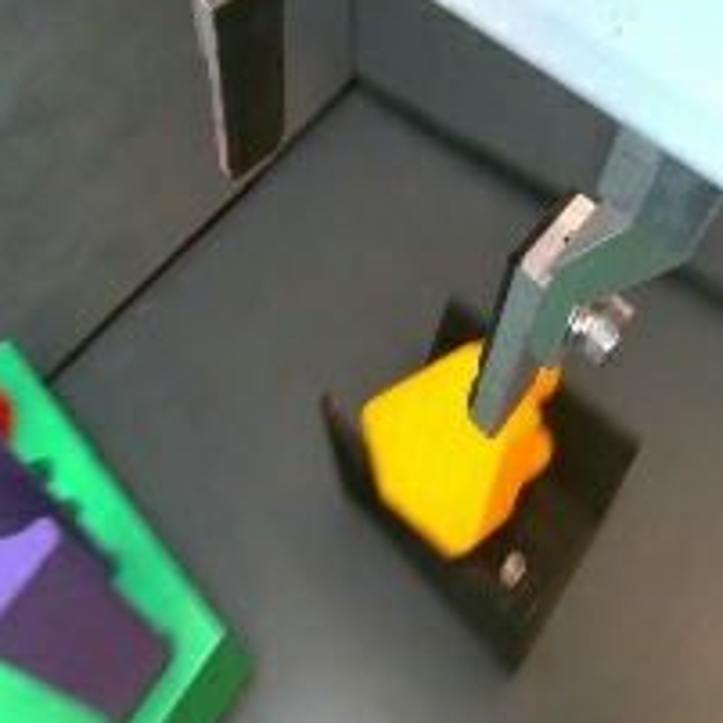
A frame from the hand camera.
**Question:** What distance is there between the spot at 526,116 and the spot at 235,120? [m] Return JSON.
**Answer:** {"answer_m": 0.321}

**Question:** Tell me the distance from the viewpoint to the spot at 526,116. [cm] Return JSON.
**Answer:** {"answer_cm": 42.3}

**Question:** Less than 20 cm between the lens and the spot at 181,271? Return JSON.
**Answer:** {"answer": false}

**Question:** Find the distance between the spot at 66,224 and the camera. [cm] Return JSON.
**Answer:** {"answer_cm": 40.1}

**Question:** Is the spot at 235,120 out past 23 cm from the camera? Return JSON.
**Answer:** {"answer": false}

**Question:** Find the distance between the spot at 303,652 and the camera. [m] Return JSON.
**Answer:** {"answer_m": 0.298}

